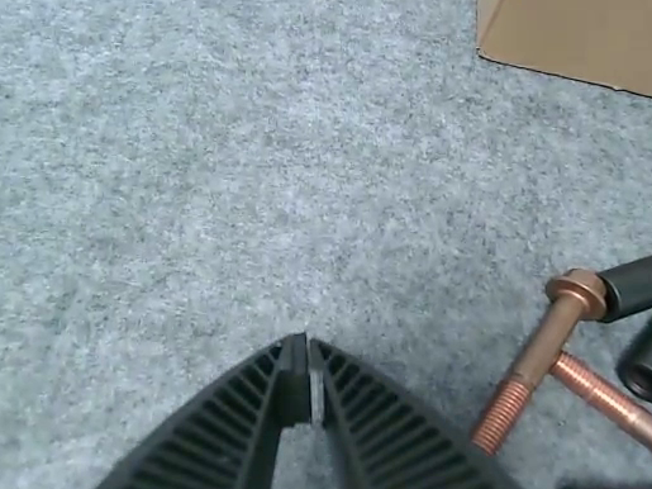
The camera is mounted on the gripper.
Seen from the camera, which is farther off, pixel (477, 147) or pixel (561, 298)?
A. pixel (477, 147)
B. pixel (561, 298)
A.
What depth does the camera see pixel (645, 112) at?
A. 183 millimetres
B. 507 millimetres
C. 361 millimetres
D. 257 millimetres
D.
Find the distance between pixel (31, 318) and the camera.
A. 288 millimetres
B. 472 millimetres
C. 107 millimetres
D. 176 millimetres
D.
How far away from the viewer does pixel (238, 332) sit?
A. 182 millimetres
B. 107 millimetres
A.
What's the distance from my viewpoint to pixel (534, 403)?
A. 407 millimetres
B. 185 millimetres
B.
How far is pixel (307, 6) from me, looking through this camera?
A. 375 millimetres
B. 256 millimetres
B.
